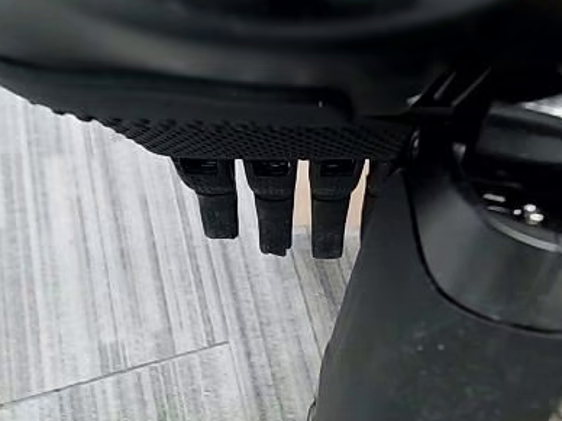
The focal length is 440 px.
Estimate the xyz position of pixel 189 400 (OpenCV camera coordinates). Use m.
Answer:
(-0.121, 0.251, 0.577)

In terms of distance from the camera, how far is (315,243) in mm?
185

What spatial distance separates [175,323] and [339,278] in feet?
0.777

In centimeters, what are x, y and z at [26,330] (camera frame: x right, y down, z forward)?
(-35.2, 16.8, 63.2)

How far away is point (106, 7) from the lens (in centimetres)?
5.3

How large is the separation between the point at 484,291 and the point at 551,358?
0.046ft

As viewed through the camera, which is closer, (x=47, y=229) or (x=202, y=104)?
(x=202, y=104)

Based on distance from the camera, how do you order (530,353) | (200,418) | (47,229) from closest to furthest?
(530,353), (200,418), (47,229)

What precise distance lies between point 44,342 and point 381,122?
2.240 ft

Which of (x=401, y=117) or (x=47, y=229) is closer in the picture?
(x=401, y=117)

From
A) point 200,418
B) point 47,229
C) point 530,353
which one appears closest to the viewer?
point 530,353

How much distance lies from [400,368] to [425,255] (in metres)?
0.017

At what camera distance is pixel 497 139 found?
0.058 m

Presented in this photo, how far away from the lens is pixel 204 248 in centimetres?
65.4

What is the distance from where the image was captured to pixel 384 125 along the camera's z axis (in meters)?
0.067

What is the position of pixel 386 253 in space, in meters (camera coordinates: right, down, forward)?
(0.014, 0.006, 0.059)

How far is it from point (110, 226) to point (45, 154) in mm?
174

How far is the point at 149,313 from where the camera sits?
626 mm

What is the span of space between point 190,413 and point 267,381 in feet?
0.351

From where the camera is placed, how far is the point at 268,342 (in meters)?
0.593

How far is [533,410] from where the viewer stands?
0.058m

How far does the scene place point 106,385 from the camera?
0.595 metres
